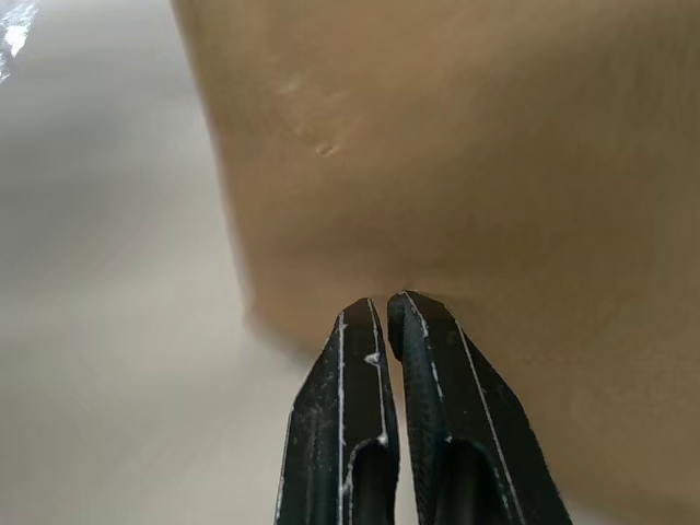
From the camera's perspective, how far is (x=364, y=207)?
0.09 metres

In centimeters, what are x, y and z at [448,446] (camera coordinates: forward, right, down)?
(6.0, 1.5, 2.6)

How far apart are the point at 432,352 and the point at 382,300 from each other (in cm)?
2.5

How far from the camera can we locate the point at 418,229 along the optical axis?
0.09 metres

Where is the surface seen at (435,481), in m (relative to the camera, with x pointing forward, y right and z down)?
(0.062, 0.013, 0.032)

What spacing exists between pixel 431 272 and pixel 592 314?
33 mm

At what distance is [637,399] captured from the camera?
8.4 cm

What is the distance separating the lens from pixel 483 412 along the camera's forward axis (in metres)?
0.06

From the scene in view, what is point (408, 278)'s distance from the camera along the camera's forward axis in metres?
0.09

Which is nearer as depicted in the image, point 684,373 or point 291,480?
point 291,480

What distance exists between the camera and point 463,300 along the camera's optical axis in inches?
3.44

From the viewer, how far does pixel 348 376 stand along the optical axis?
0.224 ft

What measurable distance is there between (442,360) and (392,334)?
0.80 inches

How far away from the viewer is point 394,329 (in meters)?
0.09

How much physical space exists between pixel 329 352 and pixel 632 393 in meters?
0.06

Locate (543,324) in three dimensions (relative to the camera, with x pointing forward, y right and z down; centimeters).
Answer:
(8.6, 4.0, 1.3)

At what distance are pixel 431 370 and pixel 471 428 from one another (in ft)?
0.04

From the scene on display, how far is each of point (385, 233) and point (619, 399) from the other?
57mm

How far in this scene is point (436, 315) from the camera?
0.269 feet

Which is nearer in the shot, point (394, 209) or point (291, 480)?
point (291, 480)
